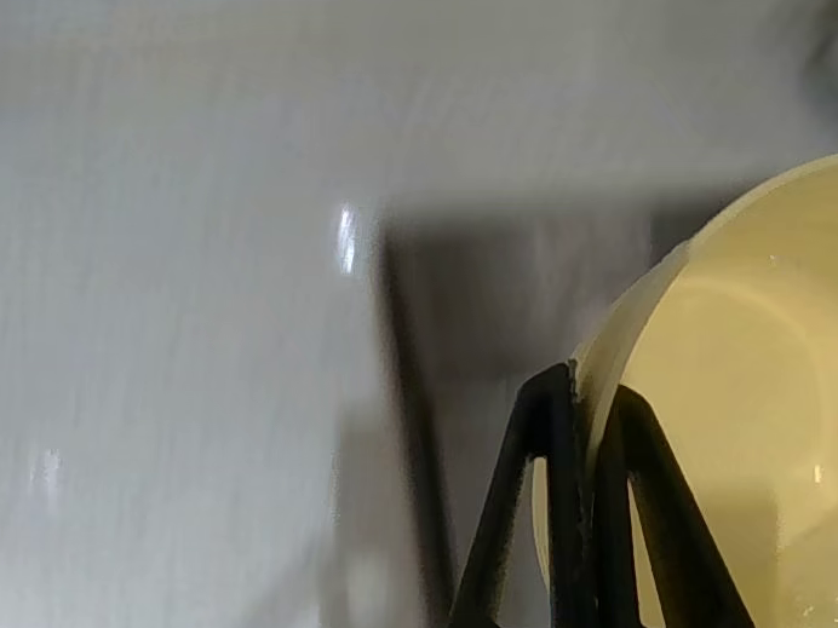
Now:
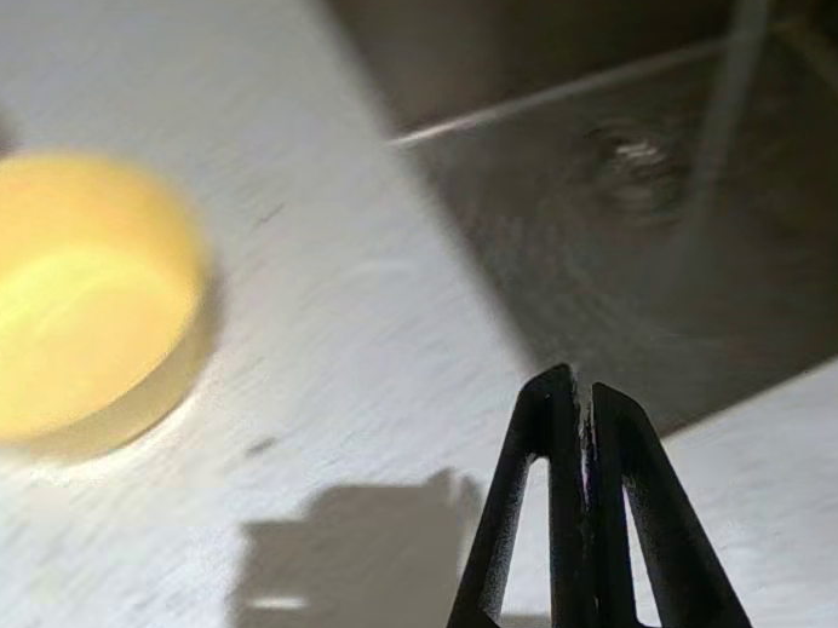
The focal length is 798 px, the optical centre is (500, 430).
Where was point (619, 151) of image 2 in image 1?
hidden
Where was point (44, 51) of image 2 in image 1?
[84, 456]
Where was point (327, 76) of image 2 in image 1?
[409, 577]
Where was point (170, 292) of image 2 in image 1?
out of view
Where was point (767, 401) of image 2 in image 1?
out of view
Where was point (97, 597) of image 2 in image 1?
out of view
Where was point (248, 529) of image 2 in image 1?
out of view
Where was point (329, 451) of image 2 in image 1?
out of view
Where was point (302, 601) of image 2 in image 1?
out of view
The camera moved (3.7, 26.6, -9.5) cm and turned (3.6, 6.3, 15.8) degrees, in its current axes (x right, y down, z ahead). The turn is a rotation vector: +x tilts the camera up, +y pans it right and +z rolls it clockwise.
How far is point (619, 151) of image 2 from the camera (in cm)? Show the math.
Match in image 1: hidden, so can't triangulate
Depth by eye: about 68.2 cm
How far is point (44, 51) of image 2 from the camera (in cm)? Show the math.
Match in image 1: (84, 456)
Lens distortion: small
With the camera's turn undone = (84, 456) rotated by (-3.6, -6.3, -15.8) degrees = (-6, 643)
Parallax in y = 643 - 51 = 592 px
Pixels from centre = 643 - 430 = 213 px
Depth = (focal length * move down - pixels from centre * move ahead) / parallax = (798 * 26.6 - 213 * (-9.5)) / 592 = (21226.8 - (-2023.5)) / 592 = 23250.3 / 592 = 39.3 cm
